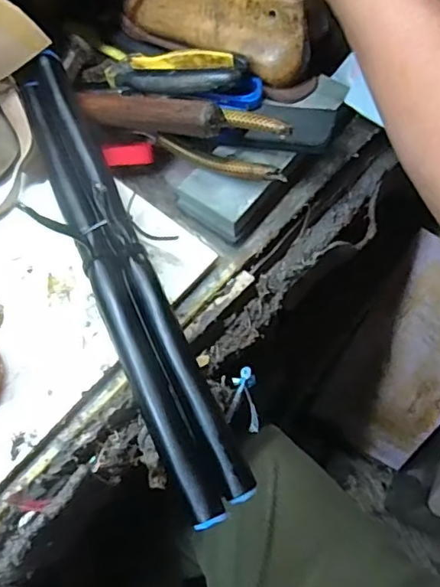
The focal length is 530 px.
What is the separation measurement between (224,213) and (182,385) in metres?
0.142

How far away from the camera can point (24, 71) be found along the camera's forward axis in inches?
17.28

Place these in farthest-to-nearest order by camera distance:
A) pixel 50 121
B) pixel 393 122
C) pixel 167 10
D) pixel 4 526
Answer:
pixel 167 10
pixel 50 121
pixel 4 526
pixel 393 122

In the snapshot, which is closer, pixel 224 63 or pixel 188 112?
pixel 188 112

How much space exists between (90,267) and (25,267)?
0.249ft

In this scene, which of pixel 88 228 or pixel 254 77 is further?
pixel 254 77

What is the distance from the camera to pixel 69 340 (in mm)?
406

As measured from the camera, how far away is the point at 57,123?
1.384 feet

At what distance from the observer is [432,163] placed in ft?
1.021

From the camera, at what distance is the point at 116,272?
393 millimetres

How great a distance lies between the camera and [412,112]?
1.021 feet

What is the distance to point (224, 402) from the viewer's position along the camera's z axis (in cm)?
44.3

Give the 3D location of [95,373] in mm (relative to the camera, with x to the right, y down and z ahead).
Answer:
(-93, 59, 394)

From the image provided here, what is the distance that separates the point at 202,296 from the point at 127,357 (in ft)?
0.288

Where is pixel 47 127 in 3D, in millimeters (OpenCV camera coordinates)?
(-142, -136, 427)

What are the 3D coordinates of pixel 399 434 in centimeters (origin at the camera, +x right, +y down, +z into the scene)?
(30.6, 23.9, 91.1)

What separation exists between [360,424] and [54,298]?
70.1cm

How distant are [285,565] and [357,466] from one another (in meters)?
0.573

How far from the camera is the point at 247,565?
0.510 m

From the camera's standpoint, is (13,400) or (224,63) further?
(224,63)

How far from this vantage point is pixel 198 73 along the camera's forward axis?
0.434 metres

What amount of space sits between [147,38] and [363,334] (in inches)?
21.26

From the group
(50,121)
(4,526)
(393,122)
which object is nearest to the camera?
(393,122)
